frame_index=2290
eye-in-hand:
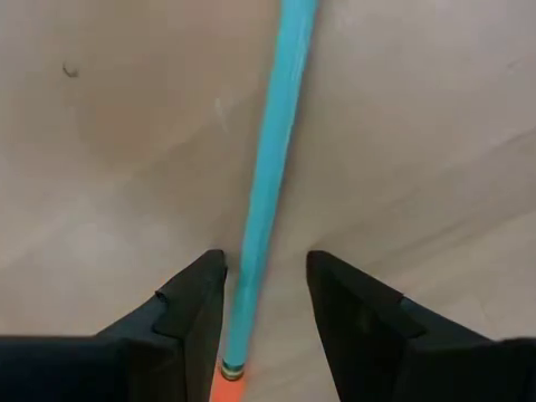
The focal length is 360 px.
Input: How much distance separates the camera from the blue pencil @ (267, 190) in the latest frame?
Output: 99 mm
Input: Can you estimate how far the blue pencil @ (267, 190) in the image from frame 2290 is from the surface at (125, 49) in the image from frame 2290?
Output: 49 mm
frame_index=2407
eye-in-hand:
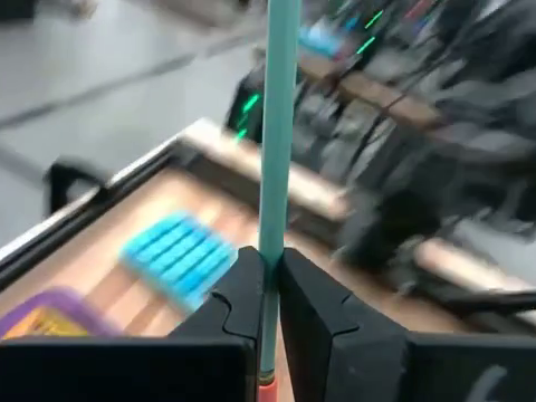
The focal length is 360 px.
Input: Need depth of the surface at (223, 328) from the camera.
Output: 60 mm
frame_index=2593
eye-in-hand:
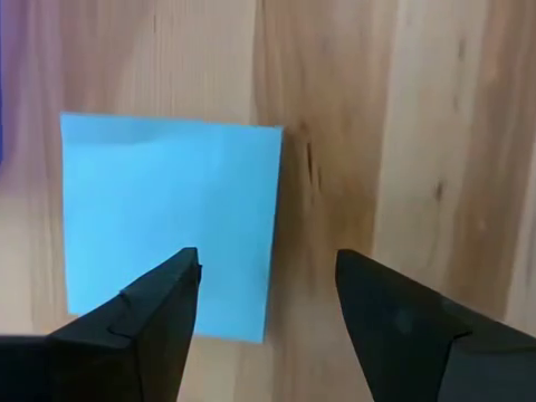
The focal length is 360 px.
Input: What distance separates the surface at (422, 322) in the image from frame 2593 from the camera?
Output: 66 mm
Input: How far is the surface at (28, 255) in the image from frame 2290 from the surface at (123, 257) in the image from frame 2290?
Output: 30 mm
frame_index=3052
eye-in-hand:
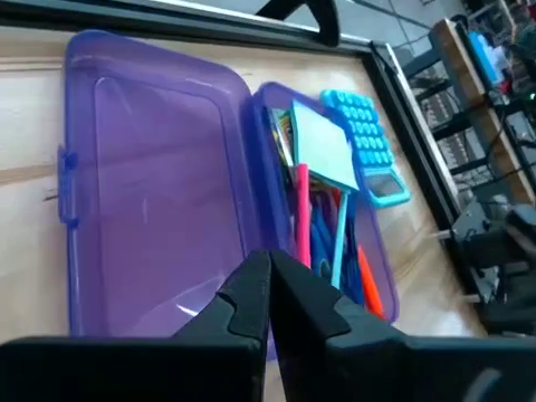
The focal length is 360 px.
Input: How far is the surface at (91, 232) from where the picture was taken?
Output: 204 mm
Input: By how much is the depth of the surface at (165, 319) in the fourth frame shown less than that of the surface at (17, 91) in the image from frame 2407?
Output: 2019 mm
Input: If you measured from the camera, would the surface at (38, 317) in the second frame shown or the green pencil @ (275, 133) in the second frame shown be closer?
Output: The green pencil @ (275, 133) in the second frame shown
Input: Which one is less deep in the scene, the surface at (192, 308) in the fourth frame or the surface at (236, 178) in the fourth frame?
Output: The surface at (192, 308) in the fourth frame
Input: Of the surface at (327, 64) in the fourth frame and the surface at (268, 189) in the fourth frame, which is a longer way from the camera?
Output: The surface at (327, 64) in the fourth frame
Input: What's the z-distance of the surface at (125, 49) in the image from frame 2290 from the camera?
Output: 81 mm
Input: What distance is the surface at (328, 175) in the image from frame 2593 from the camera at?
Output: 130 mm
